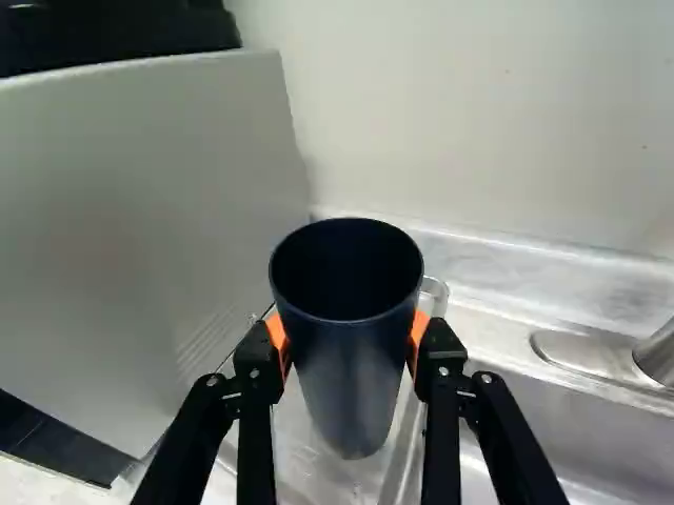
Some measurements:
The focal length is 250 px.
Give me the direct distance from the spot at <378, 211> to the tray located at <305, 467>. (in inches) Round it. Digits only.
14
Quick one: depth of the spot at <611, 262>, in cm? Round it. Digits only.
31
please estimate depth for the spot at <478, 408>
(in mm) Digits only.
112
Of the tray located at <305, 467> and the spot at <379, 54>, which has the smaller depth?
tray located at <305, 467>
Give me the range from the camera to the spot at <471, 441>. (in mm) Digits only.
256
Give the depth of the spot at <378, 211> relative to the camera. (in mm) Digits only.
434
